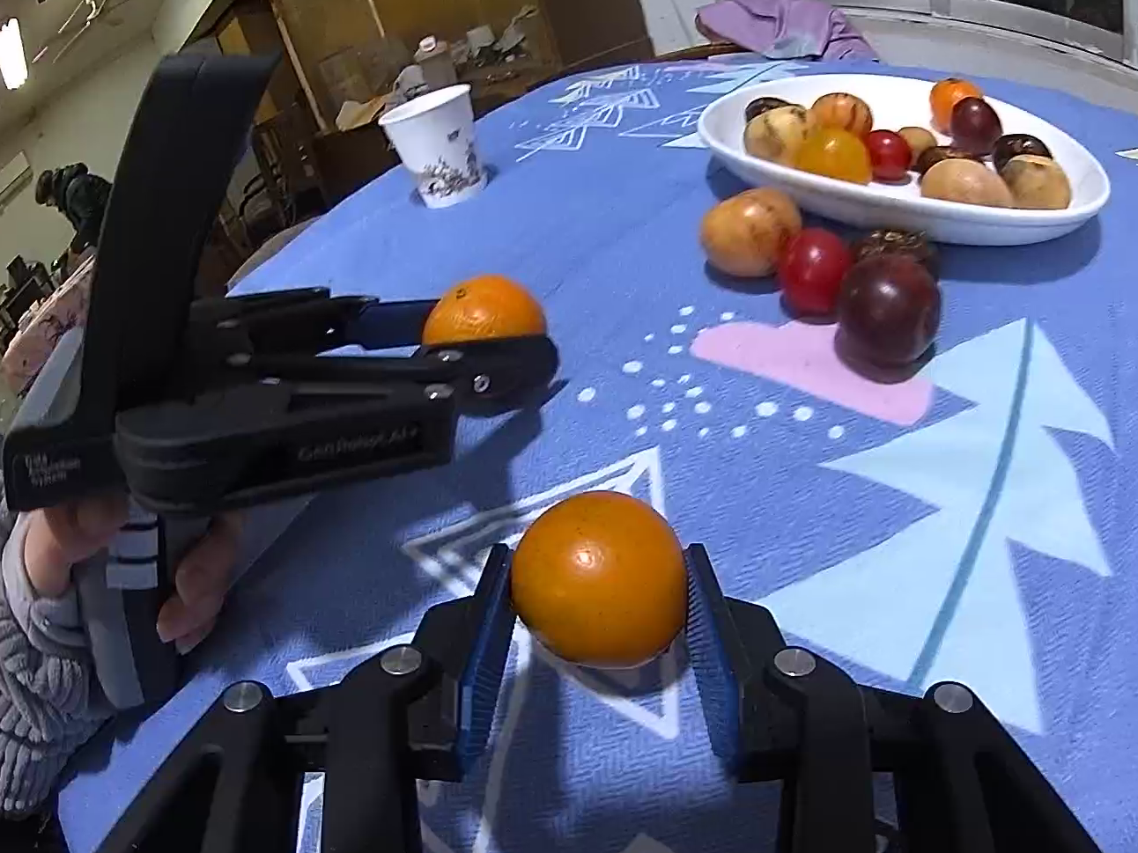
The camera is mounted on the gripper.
1. Direction check: does moving the orange at (599, 567) to the white plate at (897, 102) mean going left or right in the image? Answer in JSON.
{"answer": "right"}
2. quick one: in the image, would the red tomato at (815, 265) go down or up to get to the white plate at (897, 102)? Answer in JSON.
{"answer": "up"}
3. Taking the red tomato at (815, 265) as the fixed target, in which direction, right or left, must the orange at (599, 567) travel within the frame? Answer in JSON.
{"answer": "right"}
4. which direction does the orange at (599, 567) need to be dragged to reach the dark brown fruit at (1010, 145), right or left? Answer in JSON.
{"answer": "right"}
5. Say whether the orange at (599, 567) appears up or down from the red tomato at (815, 265) in the image. Answer in JSON.
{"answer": "down"}
6. Is the orange at (599, 567) more than 1.8 centimeters wide from edge to edge? Answer in JSON.
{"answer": true}
7. From the camera's viewpoint, does the dark brown fruit at (1010, 145) sit closer or farther than the white plate at (897, 102)? Answer in JSON.
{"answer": "closer"}
